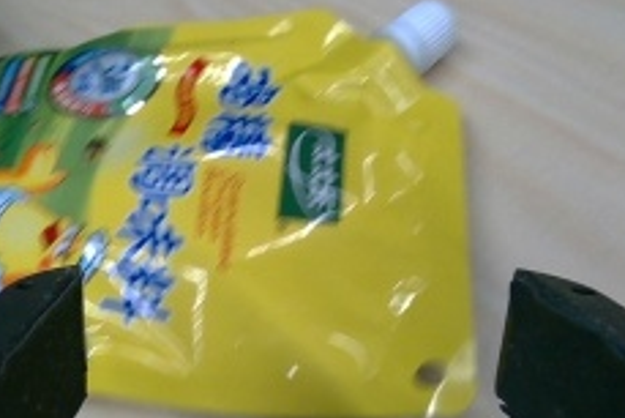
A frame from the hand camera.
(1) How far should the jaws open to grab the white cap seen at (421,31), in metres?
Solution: I'd estimate 0.021 metres.
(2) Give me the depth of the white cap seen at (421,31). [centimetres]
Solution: It's roughly 20.6 centimetres from the lens.
